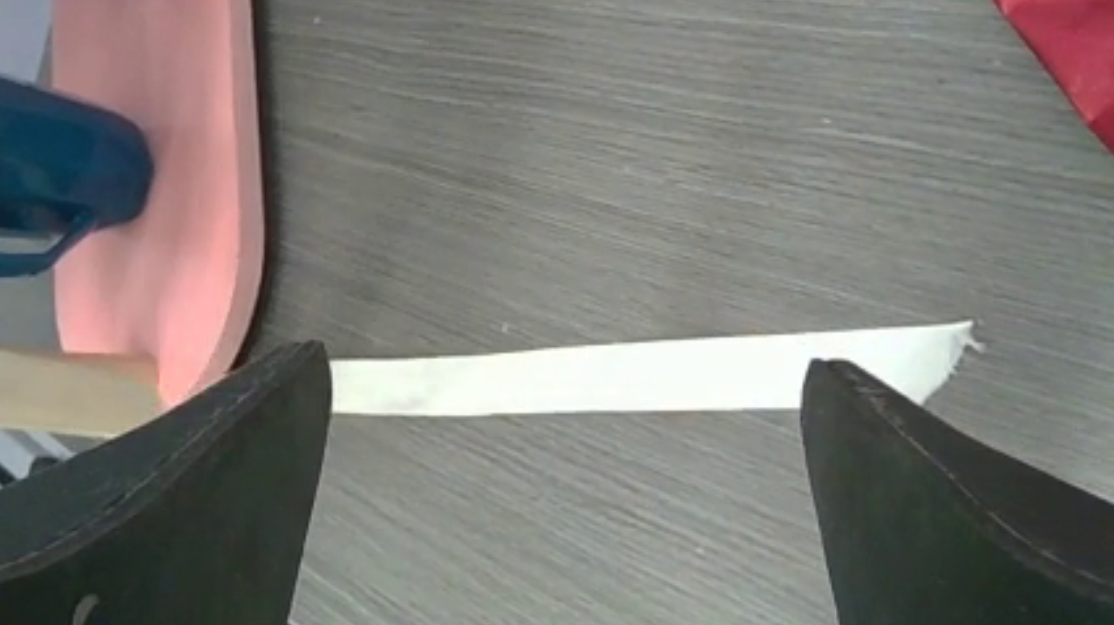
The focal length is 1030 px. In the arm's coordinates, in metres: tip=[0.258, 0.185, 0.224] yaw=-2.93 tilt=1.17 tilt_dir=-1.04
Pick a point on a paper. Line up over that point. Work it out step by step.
Paper: at (699, 375)
Spot straight below the gripper: (978, 420)
Offset right in the picture ≈ -0.097 m
Offset up in the picture ≈ 0.018 m
Picture right, in the arm's axes = (cos(yaw), sin(yaw)) = (cos(-2.93), sin(-2.93)) = (-0.978, -0.210)
Picture up, in the arm's axes = (-sin(yaw), cos(yaw)) = (0.210, -0.978)
Move = offset right · picture right + offset up · picture up = -0.097 · (-0.978, -0.210) + 0.018 · (0.210, -0.978) = (0.099, 0.003) m
Goal = tip + move = (0.258, 0.185) + (0.099, 0.003) = (0.357, 0.188) m
Distance to move = √(0.099² + 0.003²) = 0.099 m
Lined up before moving (within 0.02 m)? 0.099 ≥ 0.02, so no
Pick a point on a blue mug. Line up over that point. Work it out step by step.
Blue mug: at (14, 166)
Spot straight below the gripper: (978, 420)
Offset right in the picture ≈ -0.401 m
Offset up in the picture ≈ 0.122 m
Picture right, in the arm's axes = (cos(yaw), sin(yaw)) = (cos(-2.93), sin(-2.93)) = (-0.978, -0.210)
Picture up, in the arm's axes = (-sin(yaw), cos(yaw)) = (0.210, -0.978)
Move = offset right · picture right + offset up · picture up = -0.401 · (-0.978, -0.210) + 0.122 · (0.210, -0.978) = (0.418, -0.035) m
Goal = tip + move = (0.258, 0.185) + (0.418, -0.035) = (0.676, 0.150) m
Distance to move = √(0.418² + (-0.035)²) = 0.419 m
Lined up before moving (within 0.02 m)? 0.419 ≥ 0.02, so no
